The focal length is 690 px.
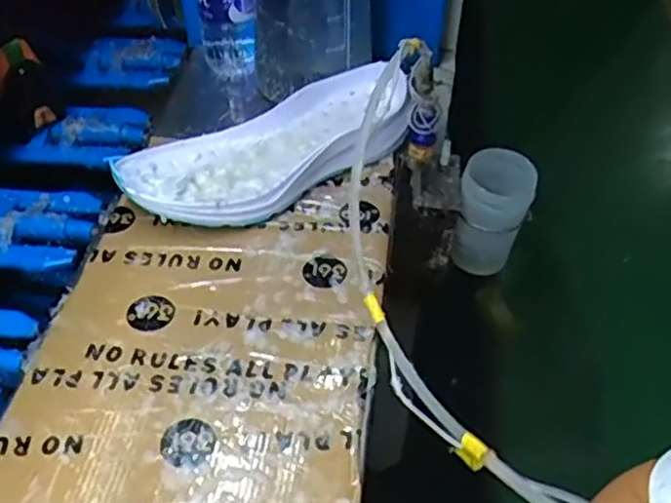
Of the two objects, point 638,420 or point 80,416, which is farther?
point 638,420

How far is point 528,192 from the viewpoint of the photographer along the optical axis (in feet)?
2.302

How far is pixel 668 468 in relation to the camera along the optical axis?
301 millimetres

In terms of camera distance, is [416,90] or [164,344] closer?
[164,344]

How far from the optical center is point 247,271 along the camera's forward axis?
1.755ft

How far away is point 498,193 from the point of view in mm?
700

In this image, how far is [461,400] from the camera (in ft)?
5.076

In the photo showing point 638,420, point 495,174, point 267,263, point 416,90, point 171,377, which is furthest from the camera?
point 638,420

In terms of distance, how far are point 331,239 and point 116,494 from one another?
9.79 inches

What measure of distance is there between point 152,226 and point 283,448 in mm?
229

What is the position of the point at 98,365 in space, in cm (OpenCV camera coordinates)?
(-16.3, 7.8, 47.2)

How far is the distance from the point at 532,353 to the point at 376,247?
1.106 metres

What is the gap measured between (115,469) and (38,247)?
25.8 cm

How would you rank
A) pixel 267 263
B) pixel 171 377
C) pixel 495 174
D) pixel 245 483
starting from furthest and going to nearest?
1. pixel 495 174
2. pixel 267 263
3. pixel 171 377
4. pixel 245 483

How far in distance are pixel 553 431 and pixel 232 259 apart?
1.234 metres

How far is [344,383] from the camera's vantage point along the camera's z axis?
469 mm

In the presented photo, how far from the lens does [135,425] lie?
0.441 m

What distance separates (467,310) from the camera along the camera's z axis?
4.712ft

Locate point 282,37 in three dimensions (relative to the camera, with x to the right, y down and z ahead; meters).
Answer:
(-0.050, -0.200, 0.643)

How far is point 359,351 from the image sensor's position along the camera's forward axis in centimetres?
48.6

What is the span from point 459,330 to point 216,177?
1005mm

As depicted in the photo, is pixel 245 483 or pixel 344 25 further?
pixel 344 25

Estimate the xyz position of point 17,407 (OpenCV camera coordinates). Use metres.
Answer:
(-0.208, 0.102, 0.449)
